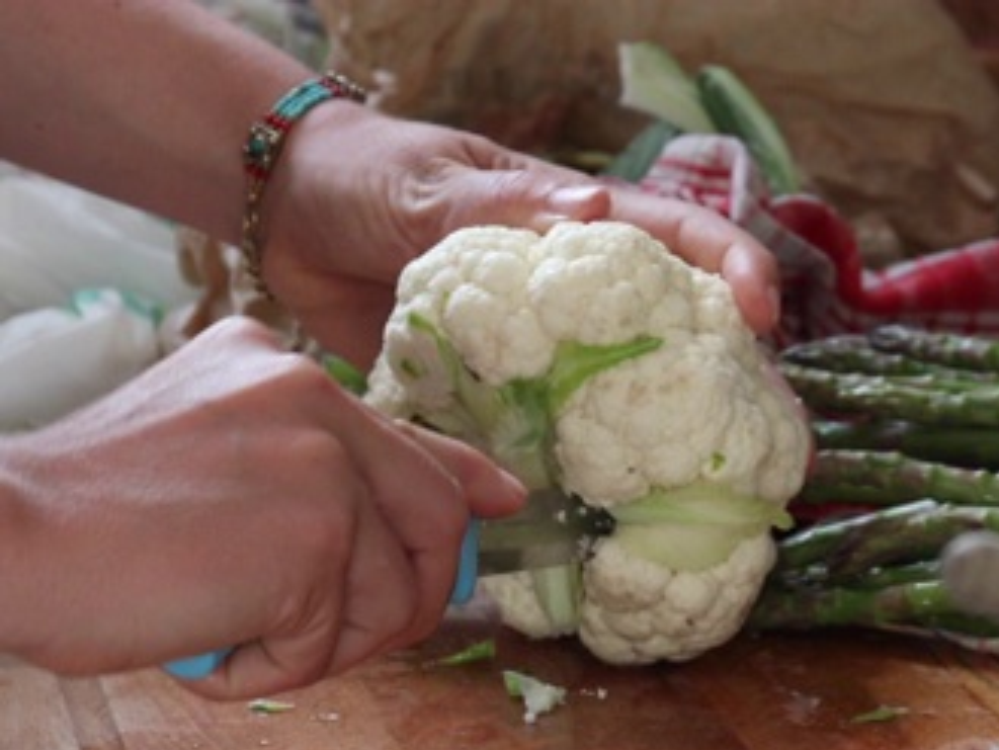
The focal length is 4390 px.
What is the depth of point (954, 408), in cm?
156.0
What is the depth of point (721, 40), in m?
1.900
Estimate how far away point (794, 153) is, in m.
1.915
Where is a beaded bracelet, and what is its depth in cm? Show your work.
Location: (271, 150)
Edge pixels: (244, 268), (317, 77)
Span in the image = sqrt((317 - 244)^2 + (268 - 77)^2) = 204 px
Physical span ≈ 7.4 cm
Depth = focal length * physical span / span in the image = 4390 * 7.4 / 204 = 159.2 cm
